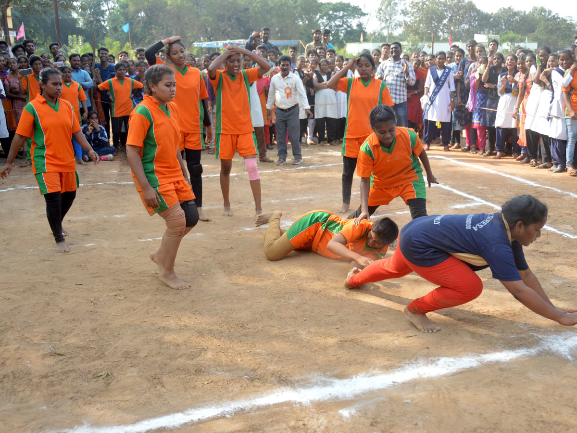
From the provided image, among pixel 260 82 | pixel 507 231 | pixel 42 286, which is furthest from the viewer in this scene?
pixel 260 82

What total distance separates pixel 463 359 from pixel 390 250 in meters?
2.24

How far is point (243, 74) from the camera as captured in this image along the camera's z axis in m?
6.32

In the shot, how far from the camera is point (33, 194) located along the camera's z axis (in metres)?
7.90

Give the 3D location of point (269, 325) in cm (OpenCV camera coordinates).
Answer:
(-14, 81, 379)

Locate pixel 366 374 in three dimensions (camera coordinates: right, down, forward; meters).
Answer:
(0.48, 0.97, 3.16)

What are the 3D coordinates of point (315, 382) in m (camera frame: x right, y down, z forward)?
(0.16, 1.00, 3.07)

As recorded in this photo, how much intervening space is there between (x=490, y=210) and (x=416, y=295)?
9.80 ft

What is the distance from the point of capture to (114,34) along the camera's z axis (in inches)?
2461

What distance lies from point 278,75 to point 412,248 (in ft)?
24.9

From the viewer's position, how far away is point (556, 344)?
3.46 m

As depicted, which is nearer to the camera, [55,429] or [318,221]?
[55,429]

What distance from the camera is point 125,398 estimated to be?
9.61ft

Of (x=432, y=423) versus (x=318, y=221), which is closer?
(x=432, y=423)

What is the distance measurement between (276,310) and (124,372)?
129 cm

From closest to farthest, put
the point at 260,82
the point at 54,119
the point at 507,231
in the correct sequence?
the point at 507,231
the point at 54,119
the point at 260,82

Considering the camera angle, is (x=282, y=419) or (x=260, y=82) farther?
(x=260, y=82)

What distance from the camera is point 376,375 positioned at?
10.3 ft

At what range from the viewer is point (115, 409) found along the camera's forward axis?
2830mm

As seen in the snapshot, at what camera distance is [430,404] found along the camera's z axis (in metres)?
2.85

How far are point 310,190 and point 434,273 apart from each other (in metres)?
4.77

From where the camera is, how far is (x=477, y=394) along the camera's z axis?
2.93 m

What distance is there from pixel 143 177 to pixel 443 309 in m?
2.59
